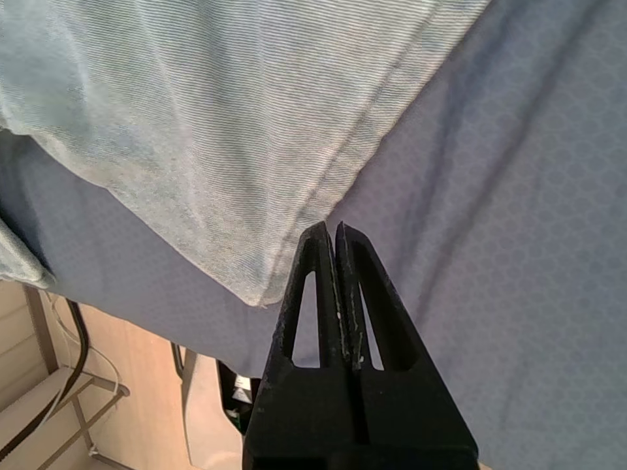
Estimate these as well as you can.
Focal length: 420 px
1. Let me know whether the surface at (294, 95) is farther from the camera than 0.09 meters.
yes
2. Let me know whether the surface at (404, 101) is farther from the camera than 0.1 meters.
yes
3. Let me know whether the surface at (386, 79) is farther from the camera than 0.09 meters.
yes
